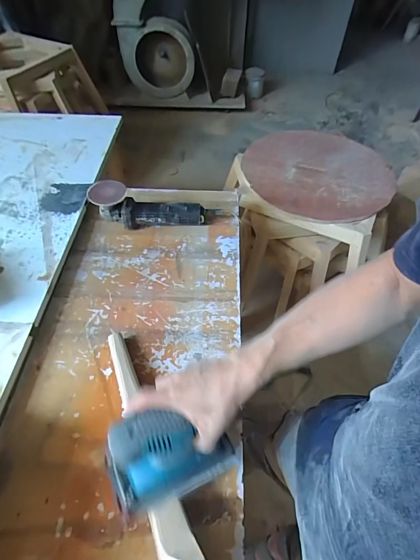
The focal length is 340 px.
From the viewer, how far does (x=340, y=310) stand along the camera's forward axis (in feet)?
1.33

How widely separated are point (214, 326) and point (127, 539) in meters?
0.40

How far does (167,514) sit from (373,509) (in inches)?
12.36

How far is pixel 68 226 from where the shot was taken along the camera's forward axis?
87.4 cm

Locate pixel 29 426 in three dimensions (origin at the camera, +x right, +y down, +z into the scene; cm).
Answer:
(-32.7, 26.6, 61.1)

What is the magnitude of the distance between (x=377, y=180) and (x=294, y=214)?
35.7cm

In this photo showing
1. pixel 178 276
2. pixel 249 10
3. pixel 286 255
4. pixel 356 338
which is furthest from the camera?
pixel 249 10

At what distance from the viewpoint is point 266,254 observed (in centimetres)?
124.4

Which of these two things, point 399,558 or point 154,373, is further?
point 154,373

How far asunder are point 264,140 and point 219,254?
2.104ft

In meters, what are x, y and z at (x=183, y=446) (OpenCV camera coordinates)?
(-0.034, 0.208, 0.422)

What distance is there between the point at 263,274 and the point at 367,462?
1302mm

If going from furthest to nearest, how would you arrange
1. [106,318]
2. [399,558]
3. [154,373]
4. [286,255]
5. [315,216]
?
[286,255], [315,216], [106,318], [154,373], [399,558]

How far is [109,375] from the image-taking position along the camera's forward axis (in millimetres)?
675

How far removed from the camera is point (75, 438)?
60.6cm

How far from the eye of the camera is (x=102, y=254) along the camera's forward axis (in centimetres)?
87.2

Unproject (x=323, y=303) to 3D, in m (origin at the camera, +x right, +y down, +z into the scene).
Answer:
(0.138, 0.028, 0.411)

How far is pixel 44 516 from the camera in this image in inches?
20.92

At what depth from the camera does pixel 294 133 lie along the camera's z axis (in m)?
1.34

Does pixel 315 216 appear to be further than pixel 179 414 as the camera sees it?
Yes

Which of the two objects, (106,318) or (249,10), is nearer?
(106,318)

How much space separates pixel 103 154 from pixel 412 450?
1120mm

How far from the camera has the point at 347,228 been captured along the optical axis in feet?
3.44
